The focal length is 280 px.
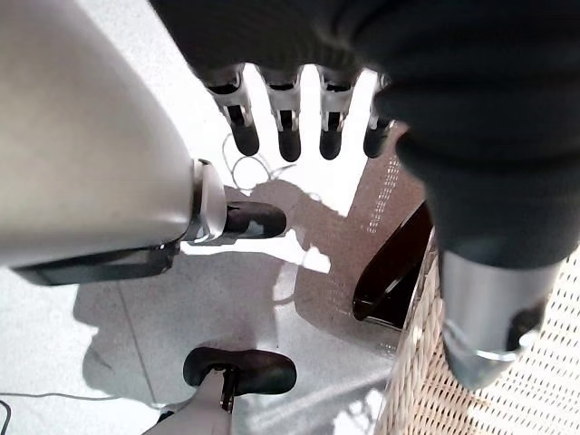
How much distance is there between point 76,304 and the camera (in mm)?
523

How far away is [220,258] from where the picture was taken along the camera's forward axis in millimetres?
539

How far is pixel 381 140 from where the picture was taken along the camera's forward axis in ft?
0.539

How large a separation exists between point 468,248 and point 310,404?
1.960 feet

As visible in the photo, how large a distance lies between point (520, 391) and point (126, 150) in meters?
0.362

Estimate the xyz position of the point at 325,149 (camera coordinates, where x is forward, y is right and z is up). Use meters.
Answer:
(0.189, 0.020, 0.056)

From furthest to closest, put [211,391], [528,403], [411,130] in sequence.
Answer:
[211,391], [528,403], [411,130]

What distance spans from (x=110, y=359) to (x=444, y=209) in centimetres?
64.4

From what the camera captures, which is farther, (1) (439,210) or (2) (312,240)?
(2) (312,240)

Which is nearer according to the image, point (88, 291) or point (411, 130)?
point (411, 130)

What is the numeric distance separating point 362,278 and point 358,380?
20.8 cm

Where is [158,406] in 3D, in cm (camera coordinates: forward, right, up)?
(54.0, -26.1, -32.7)

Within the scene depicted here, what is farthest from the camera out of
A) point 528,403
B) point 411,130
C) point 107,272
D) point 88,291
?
point 88,291

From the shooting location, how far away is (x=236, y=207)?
1.621 feet

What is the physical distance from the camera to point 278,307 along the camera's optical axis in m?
0.551

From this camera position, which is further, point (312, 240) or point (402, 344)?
point (312, 240)

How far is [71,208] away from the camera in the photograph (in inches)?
4.77

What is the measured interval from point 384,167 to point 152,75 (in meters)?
0.476

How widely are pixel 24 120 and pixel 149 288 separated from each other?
489 millimetres

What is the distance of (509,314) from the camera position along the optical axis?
73mm

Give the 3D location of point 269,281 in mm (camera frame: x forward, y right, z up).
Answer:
(549, -51, -92)

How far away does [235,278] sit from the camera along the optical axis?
542mm

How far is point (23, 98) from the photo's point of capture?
0.092m
